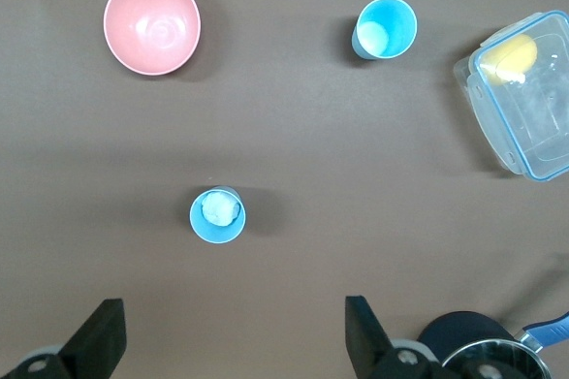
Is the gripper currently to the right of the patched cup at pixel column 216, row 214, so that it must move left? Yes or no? yes
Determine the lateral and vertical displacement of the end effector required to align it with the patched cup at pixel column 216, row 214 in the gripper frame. 0.052 meters to the left, then 0.061 meters down.
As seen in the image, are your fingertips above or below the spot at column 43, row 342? Above.
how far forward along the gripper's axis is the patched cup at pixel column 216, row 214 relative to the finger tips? 0.397 meters.
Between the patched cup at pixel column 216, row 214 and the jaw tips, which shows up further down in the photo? The jaw tips.
